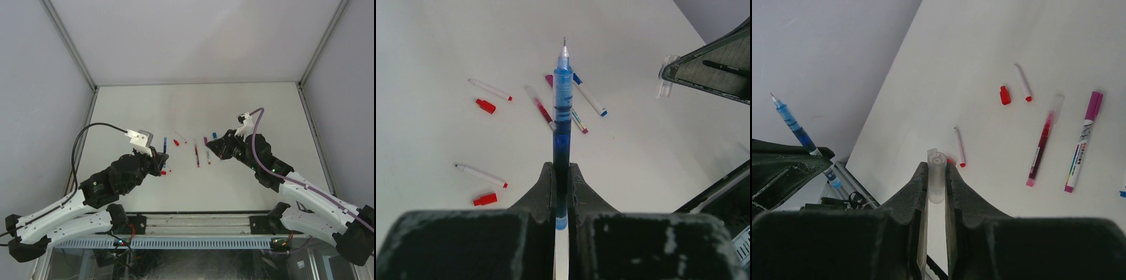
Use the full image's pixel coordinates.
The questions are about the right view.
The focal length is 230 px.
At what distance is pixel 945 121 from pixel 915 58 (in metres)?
0.258

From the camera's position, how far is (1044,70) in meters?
0.370

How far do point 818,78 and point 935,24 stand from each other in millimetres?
372

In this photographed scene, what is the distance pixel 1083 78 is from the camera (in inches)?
12.86

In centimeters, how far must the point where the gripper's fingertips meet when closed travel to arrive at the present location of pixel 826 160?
14.6

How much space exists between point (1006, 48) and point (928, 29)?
0.971 ft

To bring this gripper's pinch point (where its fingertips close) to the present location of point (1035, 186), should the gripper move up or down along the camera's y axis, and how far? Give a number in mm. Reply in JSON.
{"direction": "down", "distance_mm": 51}

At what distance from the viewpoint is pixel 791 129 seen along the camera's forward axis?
0.212 meters

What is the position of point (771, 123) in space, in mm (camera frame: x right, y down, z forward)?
(-468, -46, 624)

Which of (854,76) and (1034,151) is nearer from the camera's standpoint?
(1034,151)

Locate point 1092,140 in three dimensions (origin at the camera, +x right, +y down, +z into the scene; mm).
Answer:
(198, 0, 294)

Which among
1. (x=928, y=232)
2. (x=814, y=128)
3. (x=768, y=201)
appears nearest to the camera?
(x=768, y=201)

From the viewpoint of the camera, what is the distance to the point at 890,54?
2.563ft

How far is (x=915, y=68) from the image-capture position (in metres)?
0.626

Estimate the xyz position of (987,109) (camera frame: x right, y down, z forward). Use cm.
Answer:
(8.6, -5.7, 42.3)

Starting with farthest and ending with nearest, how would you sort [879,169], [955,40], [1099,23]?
[879,169], [955,40], [1099,23]

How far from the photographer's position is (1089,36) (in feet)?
1.112

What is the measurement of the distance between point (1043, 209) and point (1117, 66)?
0.215 metres

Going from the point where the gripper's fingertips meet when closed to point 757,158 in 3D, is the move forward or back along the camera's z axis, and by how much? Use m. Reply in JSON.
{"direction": "forward", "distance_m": 0.064}

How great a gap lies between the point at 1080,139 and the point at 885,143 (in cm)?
45.6

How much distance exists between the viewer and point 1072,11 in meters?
0.369

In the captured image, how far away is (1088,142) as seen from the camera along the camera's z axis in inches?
11.65

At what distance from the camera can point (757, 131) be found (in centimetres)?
61.0

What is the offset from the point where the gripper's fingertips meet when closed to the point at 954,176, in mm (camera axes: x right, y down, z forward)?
(9, 2, -34)

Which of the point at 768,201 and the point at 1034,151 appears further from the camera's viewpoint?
the point at 1034,151

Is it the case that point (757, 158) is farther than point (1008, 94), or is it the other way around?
point (1008, 94)

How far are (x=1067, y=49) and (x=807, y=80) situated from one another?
0.652m
